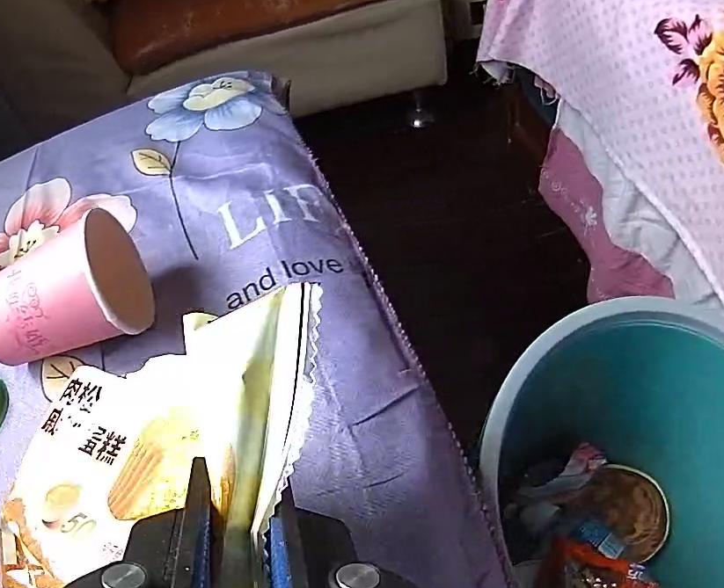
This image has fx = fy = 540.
Between pixel 680,354 and the sofa at 274,3, which is at greater depth? -> the sofa at 274,3
Which has the larger depth value, pixel 471,363 or pixel 647,62? -> pixel 471,363
What's the z-distance of pixel 94,32 from the camera? In metres, please. -> 0.819 m
So how far away from us is pixel 583,401 in this picture? In metres, please. -> 0.369 m
